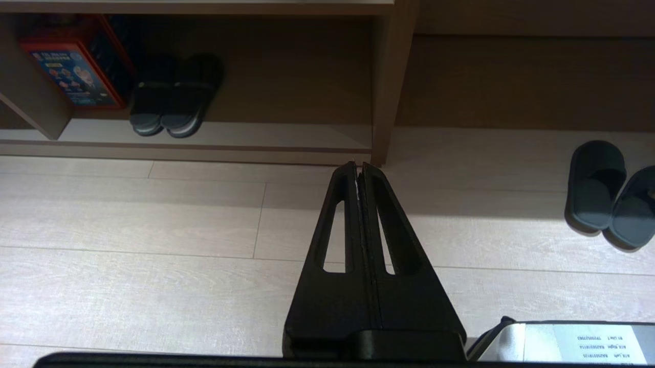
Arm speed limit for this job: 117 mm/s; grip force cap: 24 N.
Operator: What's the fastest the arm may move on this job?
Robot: The arm may move at up to 117 mm/s.
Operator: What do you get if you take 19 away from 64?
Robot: Taking 19 away from 64 leaves 45.
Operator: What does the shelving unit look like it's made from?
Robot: Wood or wood-look board
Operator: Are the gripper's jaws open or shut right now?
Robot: The gripper is closed, with its two fingertips together.
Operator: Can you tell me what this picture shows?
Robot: A black two-fingered gripper points across a pale plank floor toward a low wooden shelving unit, with two pairs of dark slippers and a red box with a printed picture in view.
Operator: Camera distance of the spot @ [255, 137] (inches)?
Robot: 32.1
